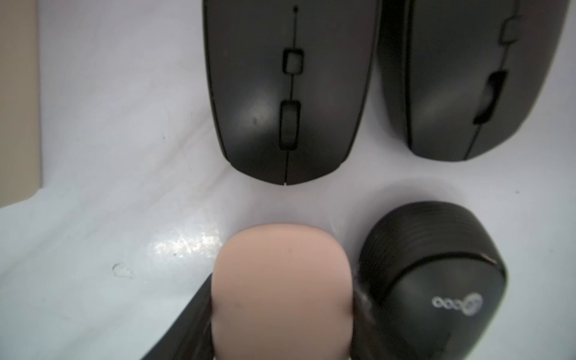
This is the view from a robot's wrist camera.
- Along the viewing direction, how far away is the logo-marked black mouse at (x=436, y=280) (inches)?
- 3.1 in.
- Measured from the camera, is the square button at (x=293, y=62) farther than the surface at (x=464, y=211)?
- No.
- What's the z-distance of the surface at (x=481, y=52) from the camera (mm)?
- 67 mm.
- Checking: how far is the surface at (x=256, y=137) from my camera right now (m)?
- 0.076 m.
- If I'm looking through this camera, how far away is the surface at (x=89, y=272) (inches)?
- 4.1 in.
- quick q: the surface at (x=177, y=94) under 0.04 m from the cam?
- No.
